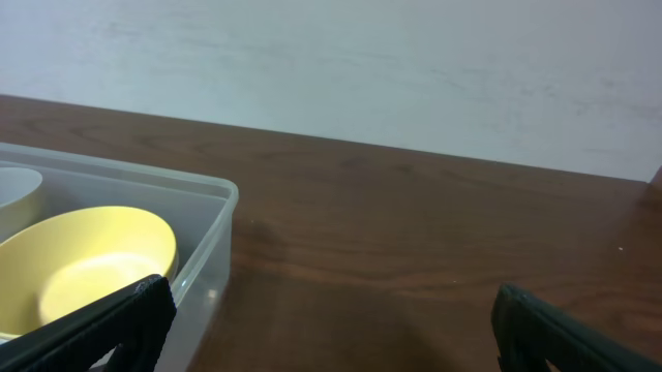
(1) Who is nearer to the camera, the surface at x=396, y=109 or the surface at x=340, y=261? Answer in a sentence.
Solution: Between the surface at x=396, y=109 and the surface at x=340, y=261, the one closer to the camera is the surface at x=340, y=261.
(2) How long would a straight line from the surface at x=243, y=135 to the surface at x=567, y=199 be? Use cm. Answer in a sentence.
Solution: Between the surface at x=243, y=135 and the surface at x=567, y=199, the distance is 53.9 cm.
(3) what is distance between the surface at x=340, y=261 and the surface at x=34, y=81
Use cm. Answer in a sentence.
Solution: The real-world distance between the surface at x=340, y=261 and the surface at x=34, y=81 is approximately 64.4 cm.
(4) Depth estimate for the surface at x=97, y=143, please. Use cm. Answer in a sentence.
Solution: The range from the camera to the surface at x=97, y=143 is 50.8 cm.
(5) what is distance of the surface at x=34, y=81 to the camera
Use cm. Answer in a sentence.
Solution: Seen from the camera, the surface at x=34, y=81 lies at a depth of 59.2 cm.
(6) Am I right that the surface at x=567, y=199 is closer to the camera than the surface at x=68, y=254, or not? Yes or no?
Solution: no
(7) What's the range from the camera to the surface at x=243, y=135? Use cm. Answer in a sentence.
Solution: The photo places the surface at x=243, y=135 at a depth of 59.0 cm.
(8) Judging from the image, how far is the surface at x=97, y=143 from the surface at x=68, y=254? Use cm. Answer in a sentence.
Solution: The surface at x=97, y=143 and the surface at x=68, y=254 sit about 30.6 cm from each other.
